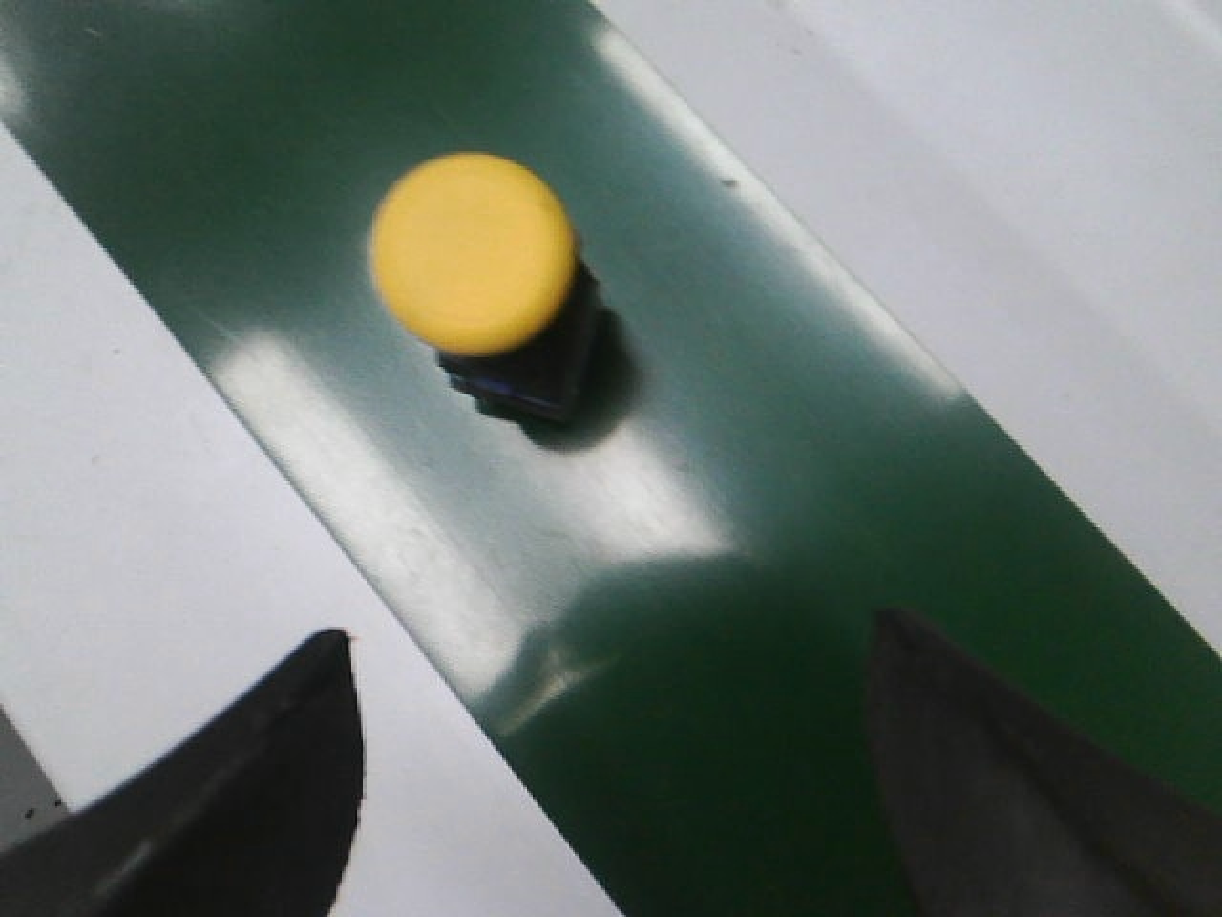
How far from the camera would you say the yellow button at 472,247 is in inches? Tell me briefly. In this image, the depth of the yellow button at 472,247 is roughly 6.8 inches.
teleop here, will the yellow button at 472,247 fit between the pads at 0.64 inches open? No
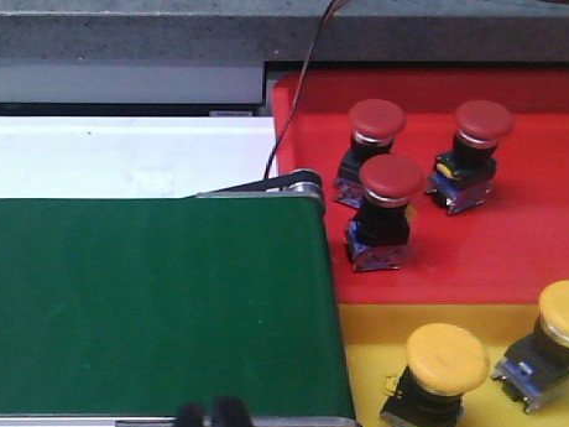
How far from the camera would you say the red button at 377,118 is in inches? Tell me briefly. In this image, the depth of the red button at 377,118 is roughly 16.2 inches.
teleop here, will the red button at 377,118 fit between the pads at 0.6 inches open? No
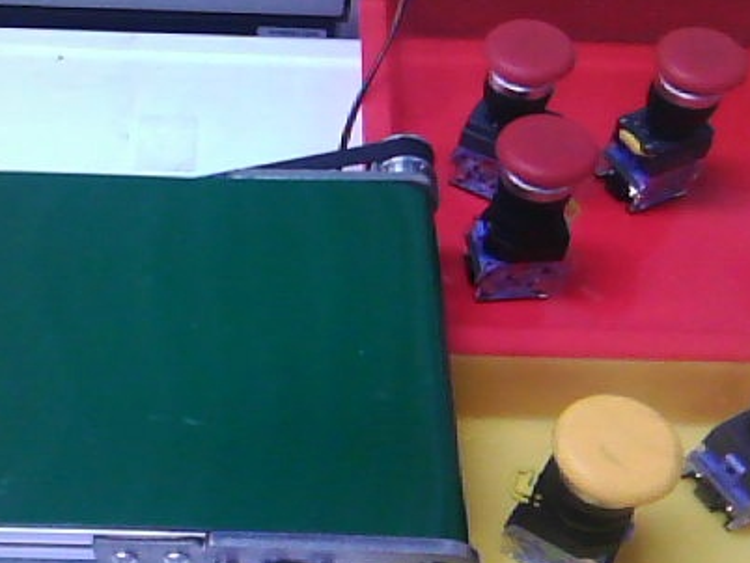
How far from the camera would you say the red tray at 711,274 is in inches? Tell me briefly. In this image, the depth of the red tray at 711,274 is roughly 16.4 inches.
